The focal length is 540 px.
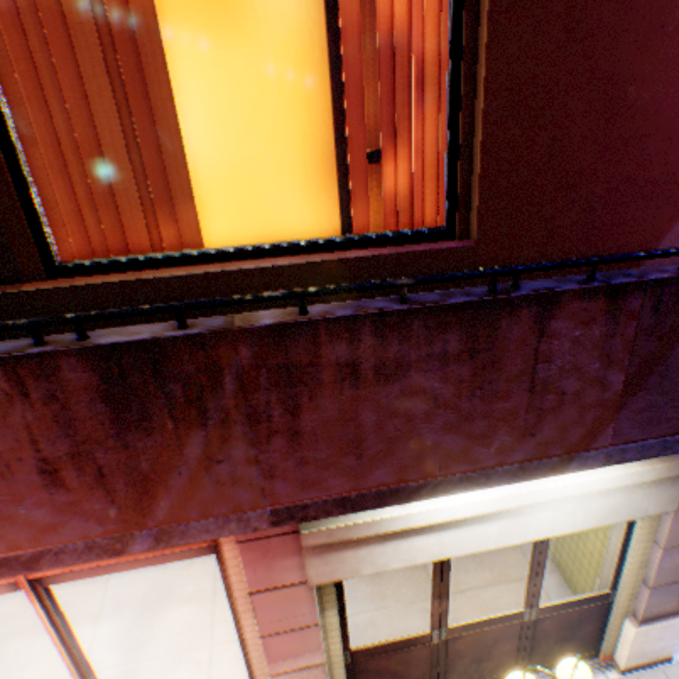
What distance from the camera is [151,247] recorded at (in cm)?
389

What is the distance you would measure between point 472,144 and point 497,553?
6.21m

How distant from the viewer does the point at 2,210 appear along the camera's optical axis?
346 cm

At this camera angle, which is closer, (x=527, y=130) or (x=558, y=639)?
(x=527, y=130)

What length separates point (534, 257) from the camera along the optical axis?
394 centimetres

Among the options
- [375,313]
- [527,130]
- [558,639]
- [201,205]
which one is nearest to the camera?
[375,313]

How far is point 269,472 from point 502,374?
1.30 metres

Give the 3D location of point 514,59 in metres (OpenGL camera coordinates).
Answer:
(1.09, 1.69, -3.36)

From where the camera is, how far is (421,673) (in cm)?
561

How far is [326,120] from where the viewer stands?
3.97 m

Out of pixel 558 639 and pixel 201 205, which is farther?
pixel 558 639

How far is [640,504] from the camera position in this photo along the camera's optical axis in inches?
183

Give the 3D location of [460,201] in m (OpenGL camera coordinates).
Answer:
(0.87, 0.95, -3.81)

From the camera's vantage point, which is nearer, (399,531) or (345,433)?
(345,433)

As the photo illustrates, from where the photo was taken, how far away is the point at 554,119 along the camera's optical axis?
354cm

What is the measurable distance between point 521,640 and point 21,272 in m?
5.88

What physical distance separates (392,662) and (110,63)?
5.74m

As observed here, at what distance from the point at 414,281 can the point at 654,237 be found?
262 cm

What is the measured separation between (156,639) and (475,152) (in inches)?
275

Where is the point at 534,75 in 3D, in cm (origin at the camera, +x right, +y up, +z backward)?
(123, 164, -341)

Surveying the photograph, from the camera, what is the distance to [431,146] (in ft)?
12.7

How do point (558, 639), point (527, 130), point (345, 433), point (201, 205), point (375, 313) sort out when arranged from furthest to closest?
point (558, 639)
point (201, 205)
point (527, 130)
point (345, 433)
point (375, 313)

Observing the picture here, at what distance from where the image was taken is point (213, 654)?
22.0ft
